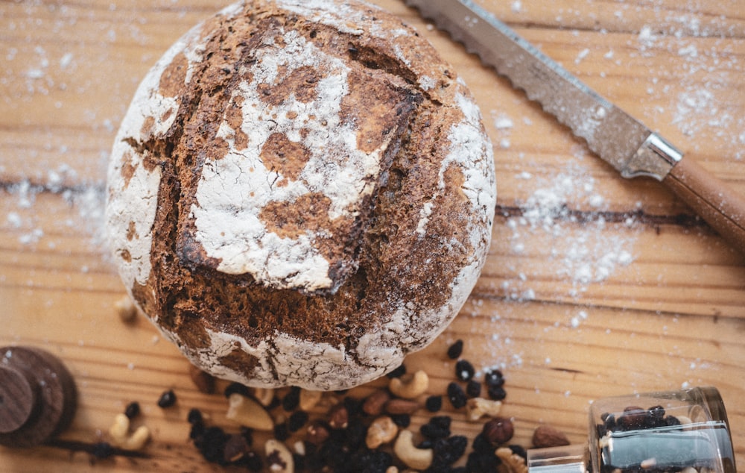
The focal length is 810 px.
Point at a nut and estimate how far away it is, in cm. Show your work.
Pixel: (248, 412)
Edges: (228, 401), (273, 427)
Apparent span = sqrt((273 - 228)^2 + (427 - 401)^2) = 52 px
Physical span ≈ 2.6 cm
Depth = focal length * physical span / apparent span = 810 * 2.6 / 52 = 40.5 cm
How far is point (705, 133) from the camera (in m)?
0.400
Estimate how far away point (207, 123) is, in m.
0.323
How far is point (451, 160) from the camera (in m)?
0.326
